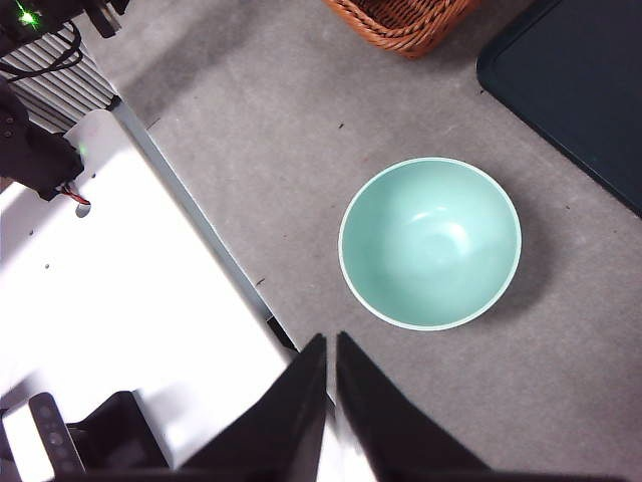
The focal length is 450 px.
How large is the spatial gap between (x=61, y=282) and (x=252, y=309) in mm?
216

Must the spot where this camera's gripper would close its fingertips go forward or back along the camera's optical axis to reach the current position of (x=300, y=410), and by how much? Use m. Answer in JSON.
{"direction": "back", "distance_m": 0.041}

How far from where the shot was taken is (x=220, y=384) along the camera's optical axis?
37.4 centimetres

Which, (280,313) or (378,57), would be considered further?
(378,57)

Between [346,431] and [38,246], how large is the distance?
0.376 meters

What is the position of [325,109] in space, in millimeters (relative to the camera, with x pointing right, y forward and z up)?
(-3, 421, 121)

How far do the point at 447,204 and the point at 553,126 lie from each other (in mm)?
101

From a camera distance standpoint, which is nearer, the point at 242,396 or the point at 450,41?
the point at 242,396

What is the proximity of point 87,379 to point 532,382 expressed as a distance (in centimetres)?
37.5

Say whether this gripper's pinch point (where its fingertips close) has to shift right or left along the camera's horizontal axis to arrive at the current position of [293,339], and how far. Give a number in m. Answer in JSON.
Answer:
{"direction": "left", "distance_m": 0.030}

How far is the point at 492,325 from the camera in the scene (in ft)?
1.074

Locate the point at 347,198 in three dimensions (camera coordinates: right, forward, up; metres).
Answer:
(0.016, 0.390, 0.036)

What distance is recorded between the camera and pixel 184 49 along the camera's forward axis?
499 millimetres

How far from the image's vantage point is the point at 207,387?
0.377 m

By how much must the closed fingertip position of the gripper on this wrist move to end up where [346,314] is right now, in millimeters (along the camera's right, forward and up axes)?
(13, 239, -31)

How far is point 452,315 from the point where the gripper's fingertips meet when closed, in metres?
0.211

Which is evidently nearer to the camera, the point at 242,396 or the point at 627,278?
the point at 627,278

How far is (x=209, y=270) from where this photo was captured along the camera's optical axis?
0.409 metres

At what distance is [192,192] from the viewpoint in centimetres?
44.1

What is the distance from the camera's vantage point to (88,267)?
45.2cm

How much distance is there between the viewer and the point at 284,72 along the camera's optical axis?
0.448m

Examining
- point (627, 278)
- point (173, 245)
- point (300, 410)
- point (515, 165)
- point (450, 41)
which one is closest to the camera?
point (300, 410)

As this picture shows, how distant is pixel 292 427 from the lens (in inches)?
3.03

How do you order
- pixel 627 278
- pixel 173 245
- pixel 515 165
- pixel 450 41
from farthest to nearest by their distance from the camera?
pixel 173 245 → pixel 450 41 → pixel 515 165 → pixel 627 278

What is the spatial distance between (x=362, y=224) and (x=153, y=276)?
0.696 ft

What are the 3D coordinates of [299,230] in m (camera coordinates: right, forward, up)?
(-0.026, 0.395, 0.008)

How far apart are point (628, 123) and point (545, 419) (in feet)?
0.724
